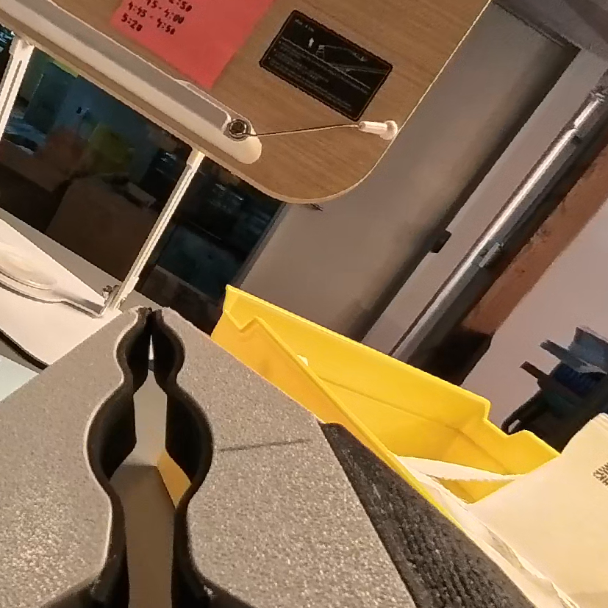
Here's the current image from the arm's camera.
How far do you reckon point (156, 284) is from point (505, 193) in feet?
7.6 ft

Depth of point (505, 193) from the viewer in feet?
14.2 ft

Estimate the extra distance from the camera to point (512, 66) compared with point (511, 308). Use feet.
4.0 ft

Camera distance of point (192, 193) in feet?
13.7 ft

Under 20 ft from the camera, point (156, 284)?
yes

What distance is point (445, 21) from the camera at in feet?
1.3 ft

